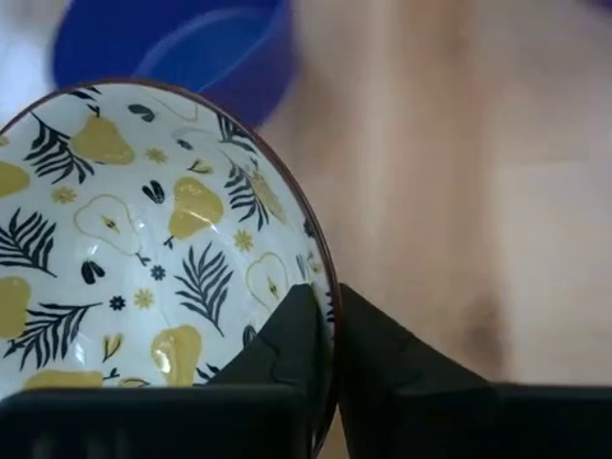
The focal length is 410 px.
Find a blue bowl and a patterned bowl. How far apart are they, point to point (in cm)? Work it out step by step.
Blue bowl: at (211, 46), depth ≈ 22.7 cm
Patterned bowl: at (137, 242), depth ≈ 14.2 cm
Offset across the image ≈ 10.7 cm
Depth offset = 22.7 - 14.2 = 8.5 cm
Straight-line distance = sqrt(offset across the image^2 + depth offset^2) = sqrt(10.7^2 + 8.5^2) = 13.7 cm
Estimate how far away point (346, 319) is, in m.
0.084
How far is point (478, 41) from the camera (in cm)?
17.6
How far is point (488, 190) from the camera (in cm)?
15.0
